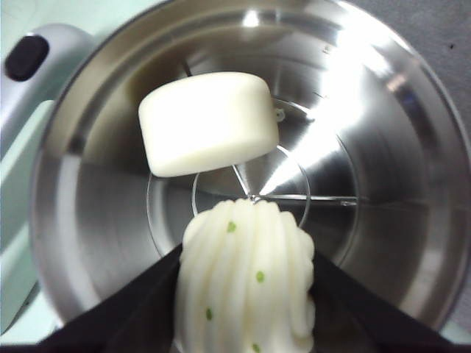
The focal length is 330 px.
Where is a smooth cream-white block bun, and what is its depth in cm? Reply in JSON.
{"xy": [207, 121], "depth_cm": 13.3}
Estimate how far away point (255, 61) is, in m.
0.147
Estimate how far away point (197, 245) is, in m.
0.104
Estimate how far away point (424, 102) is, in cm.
11.2
